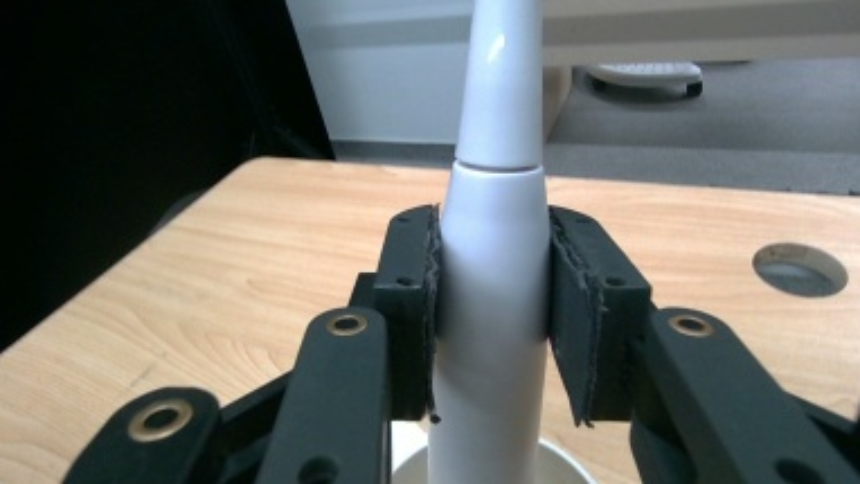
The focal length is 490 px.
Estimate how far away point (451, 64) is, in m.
1.387
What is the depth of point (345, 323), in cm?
7.1
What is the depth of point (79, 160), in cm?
104.7
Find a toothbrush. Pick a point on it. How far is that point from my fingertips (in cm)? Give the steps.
Where the fingertips would meet: pixel (485, 244), depth ~ 11.2 cm
Toothbrush: pixel (491, 309), depth ~ 9.0 cm
Ahead = object depth - fingertip depth = 9.0 - 11.2 = -2.2 cm
Right of the fingertips ~ -0.1 cm
Down from the fingertips ~ 1.1 cm
Total distance = sqrt(ahead**2 + right**2 + down**2) = sqrt((-2.2)**2 + (-0.1)**2 + 1.1**2) = 2.5 cm
